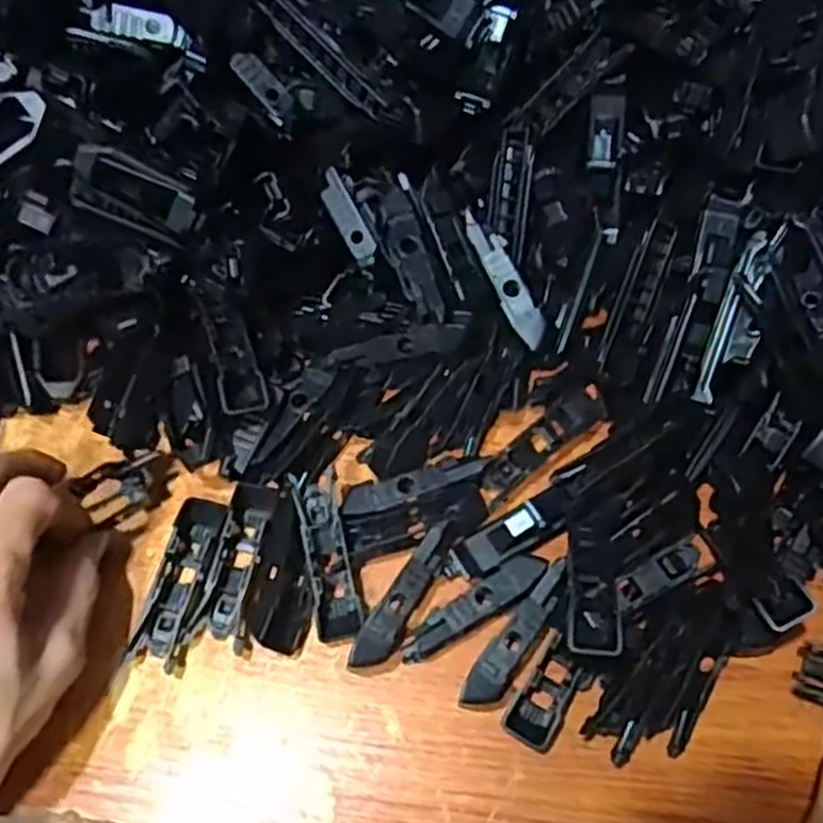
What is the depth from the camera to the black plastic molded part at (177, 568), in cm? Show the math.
Opposite edges: (212, 501), (156, 657)
True size across the line of sight ~ 6.7 cm
Size in pixels = sqrt((212 - 156)**2 + (657 - 501)**2) = 166 px
Focal length ~ 820 px
Depth = focal length * true size / size in pixels = 820 * 6.7 / 166 = 33.1 cm
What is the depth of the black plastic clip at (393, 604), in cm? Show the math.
Opposite edges: (445, 520), (362, 668)
True size across the line of sight ~ 6.8 cm
Size in pixels = sqrt((445 - 362)**2 + (668 - 520)**2) = 170 px
Depth = focal length * true size / size in pixels = 820 * 6.8 / 170 = 32.8 cm
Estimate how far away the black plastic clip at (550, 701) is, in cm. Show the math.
Opposite edges: (563, 641), (506, 731)
True size across the line of sight ~ 4.2 cm
Size in pixels = sqrt((563 - 506)**2 + (731 - 641)**2) = 107 px
Depth = focal length * true size / size in pixels = 820 * 4.2 / 107 = 32.2 cm
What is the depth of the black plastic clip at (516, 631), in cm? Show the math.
Opposite edges: (564, 560), (466, 706)
True size across the line of sight ~ 7.0 cm
Size in pixels = sqrt((564 - 466)**2 + (706 - 560)**2) = 176 px
Depth = focal length * true size / size in pixels = 820 * 7.0 / 176 = 32.6 cm
